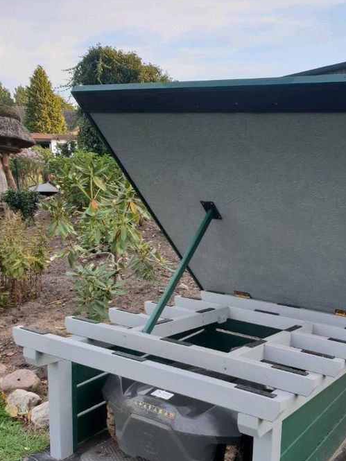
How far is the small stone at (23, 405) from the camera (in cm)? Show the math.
Edges: (5, 401), (41, 401)
Physical span ≈ 21.6 cm
Span in pixels = 41 - 5 = 36 px
Focal length ≈ 480 px
Depth = focal length · physical span / span in pixels = 480 · 21.6 / 36 = 288.0 cm
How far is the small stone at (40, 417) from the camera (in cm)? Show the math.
Edges: (43, 402), (43, 429)
Physical span ≈ 15.5 cm
Span in pixels = 429 - 402 = 27 px
Depth = focal length · physical span / span in pixels = 480 · 15.5 / 27 = 275.6 cm
